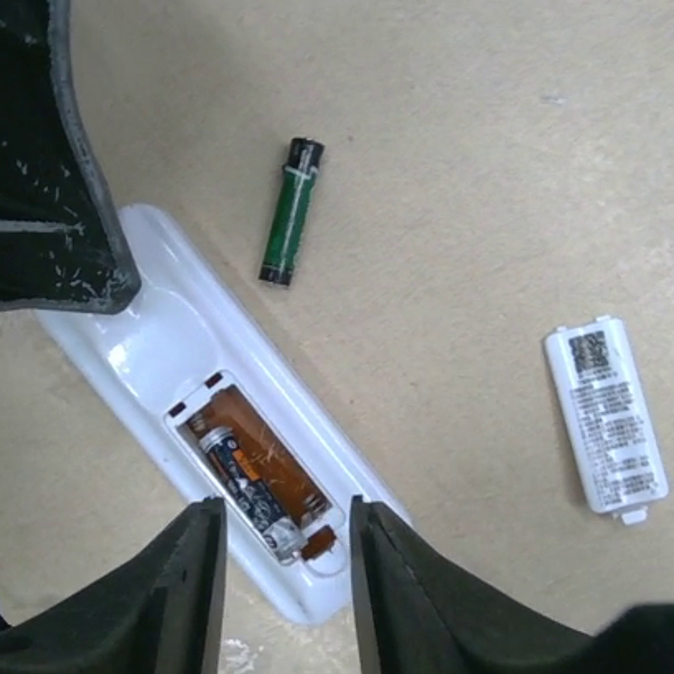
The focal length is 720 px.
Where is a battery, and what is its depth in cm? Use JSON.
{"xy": [248, 490], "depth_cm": 20.4}
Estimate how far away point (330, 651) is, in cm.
23.1
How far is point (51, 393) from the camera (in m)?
0.23
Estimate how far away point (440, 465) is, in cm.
22.3
